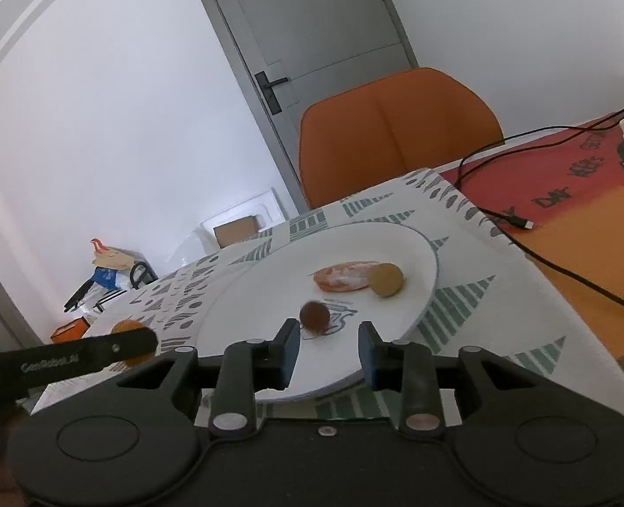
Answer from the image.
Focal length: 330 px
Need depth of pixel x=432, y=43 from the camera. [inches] 46.1
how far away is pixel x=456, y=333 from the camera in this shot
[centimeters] 20.4
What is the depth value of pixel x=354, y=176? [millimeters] 711
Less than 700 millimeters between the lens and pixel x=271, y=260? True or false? True.
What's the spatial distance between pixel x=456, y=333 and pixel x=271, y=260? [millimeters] 205
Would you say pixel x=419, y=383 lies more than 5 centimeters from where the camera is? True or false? True.
